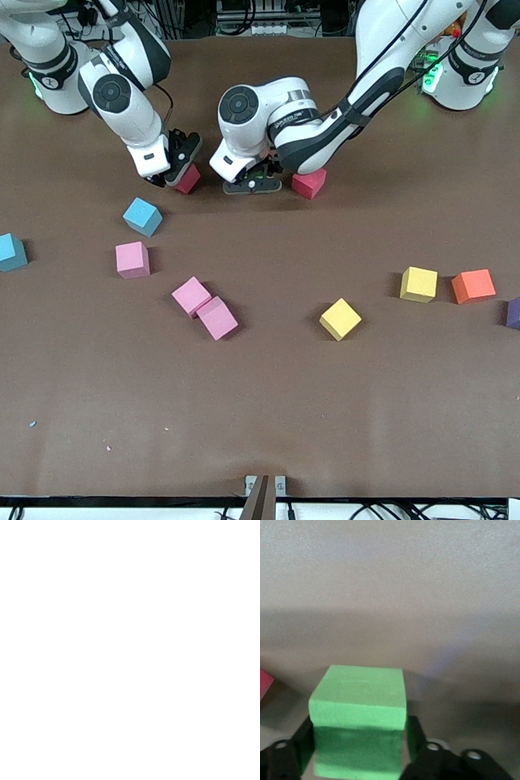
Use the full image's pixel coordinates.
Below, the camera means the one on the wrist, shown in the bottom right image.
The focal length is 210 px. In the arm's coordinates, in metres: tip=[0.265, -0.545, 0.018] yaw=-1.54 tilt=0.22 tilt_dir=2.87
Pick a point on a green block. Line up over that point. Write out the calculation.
Green block: pixel (358, 720)
Spot straight below the gripper: (363, 731)
Gap right in the image ≈ 0.002 m
Gap up in the image ≈ 0.029 m
Image right, in the arm's axes = (cos(yaw), sin(yaw)) = (cos(-1.54), sin(-1.54)) = (0.031, -1.000)
Image up, in the arm's axes = (-sin(yaw), cos(yaw)) = (1.000, 0.031)
Move = gap right · image right + gap up · image up = 0.002 · (0.031, -1.000) + 0.029 · (1.000, 0.031) = (0.029, -0.001) m
Goal = tip + move = (0.265, -0.545) + (0.029, -0.001) = (0.294, -0.546) m
Distance to move = √(0.029² + (-0.001)²) = 0.029 m
Lined up before moving (within 0.02 m)? 0.029 ≥ 0.02, so no
